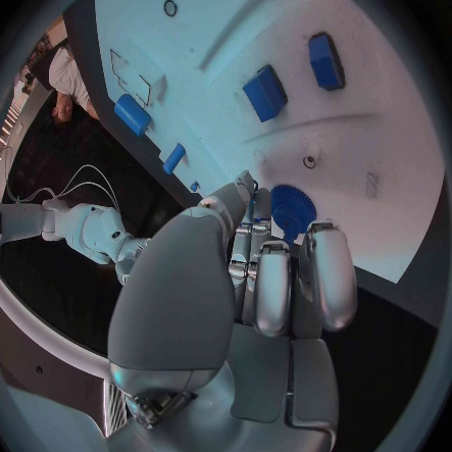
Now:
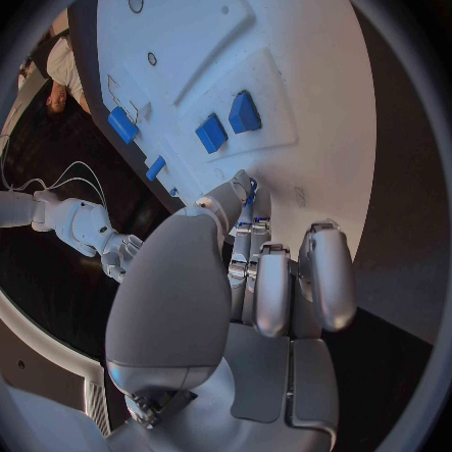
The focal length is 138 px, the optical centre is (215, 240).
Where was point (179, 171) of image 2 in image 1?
[203, 160]
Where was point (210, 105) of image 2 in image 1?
[263, 54]
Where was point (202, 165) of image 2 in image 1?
[236, 148]
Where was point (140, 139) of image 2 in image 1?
[152, 130]
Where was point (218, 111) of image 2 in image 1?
[277, 62]
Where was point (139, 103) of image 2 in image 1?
[151, 76]
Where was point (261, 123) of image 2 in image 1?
[341, 83]
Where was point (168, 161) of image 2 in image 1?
[189, 149]
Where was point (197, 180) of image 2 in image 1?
[227, 169]
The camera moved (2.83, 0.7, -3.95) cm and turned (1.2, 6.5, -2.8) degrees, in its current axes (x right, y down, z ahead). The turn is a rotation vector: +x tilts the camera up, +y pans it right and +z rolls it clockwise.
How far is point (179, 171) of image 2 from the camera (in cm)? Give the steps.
Match in image 1: (203, 160)
Lens distortion: too large to triangulate
Depth ≈ 21.8 cm
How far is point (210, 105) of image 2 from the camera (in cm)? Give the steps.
Match in image 1: (263, 54)
Lens distortion: too large to triangulate
Depth ≈ 9.1 cm
